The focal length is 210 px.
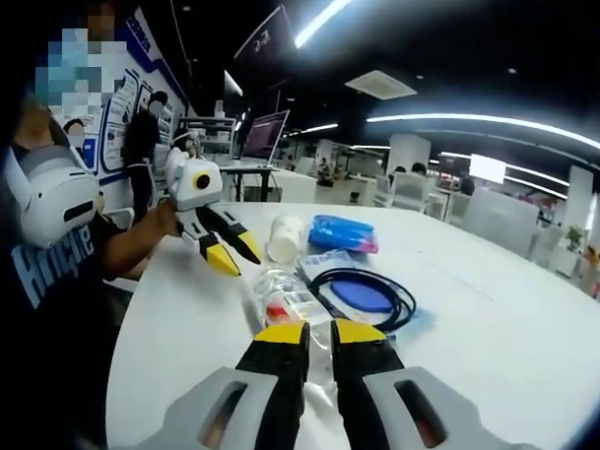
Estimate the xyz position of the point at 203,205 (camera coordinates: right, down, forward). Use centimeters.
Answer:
(-15.1, -3.1, 30.3)

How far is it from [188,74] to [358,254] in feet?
15.724

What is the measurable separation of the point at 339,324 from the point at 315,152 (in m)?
5.634

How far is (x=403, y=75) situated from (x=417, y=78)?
230 mm

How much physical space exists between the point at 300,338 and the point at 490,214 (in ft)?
4.012

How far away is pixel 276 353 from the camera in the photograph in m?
0.071

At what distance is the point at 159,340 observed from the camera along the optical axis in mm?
159

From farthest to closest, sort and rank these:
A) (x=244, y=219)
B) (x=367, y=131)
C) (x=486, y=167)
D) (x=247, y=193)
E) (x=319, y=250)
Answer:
(x=367, y=131), (x=486, y=167), (x=247, y=193), (x=244, y=219), (x=319, y=250)

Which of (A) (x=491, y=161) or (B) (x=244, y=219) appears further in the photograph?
(A) (x=491, y=161)

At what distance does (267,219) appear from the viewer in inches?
24.05

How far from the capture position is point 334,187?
208.80 inches

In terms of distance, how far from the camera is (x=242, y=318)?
221 mm

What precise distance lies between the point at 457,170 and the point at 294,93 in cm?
380.3

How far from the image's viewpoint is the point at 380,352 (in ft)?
0.237

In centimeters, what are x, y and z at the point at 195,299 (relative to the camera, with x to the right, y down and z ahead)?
(-13.7, 9.6, 23.7)

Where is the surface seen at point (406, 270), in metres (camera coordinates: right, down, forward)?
(0.213, 0.092, 0.378)

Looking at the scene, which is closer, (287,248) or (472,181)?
(287,248)

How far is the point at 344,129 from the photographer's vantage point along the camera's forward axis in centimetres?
503.4

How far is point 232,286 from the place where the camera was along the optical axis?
28.1 cm

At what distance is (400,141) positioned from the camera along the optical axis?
14.989 ft

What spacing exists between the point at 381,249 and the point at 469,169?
126.44 inches

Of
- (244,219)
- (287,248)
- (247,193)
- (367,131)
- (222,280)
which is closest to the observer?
(222,280)

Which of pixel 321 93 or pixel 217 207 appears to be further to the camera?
pixel 321 93
